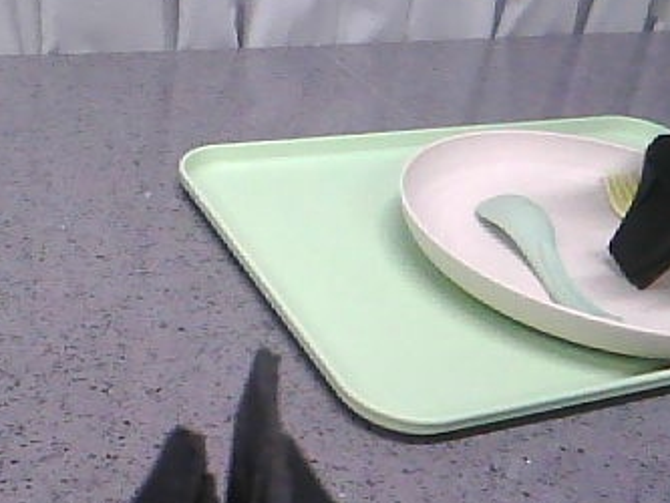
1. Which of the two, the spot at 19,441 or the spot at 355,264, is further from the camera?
That's the spot at 355,264.
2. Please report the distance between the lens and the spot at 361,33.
The spot at 361,33 sits about 871 mm away.
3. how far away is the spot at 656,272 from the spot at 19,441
I get 336 mm.
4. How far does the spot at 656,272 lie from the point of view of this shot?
It's 534 mm away.
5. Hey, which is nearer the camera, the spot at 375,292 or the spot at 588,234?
It's the spot at 375,292.
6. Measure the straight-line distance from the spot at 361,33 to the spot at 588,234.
Best guess: 354 mm.
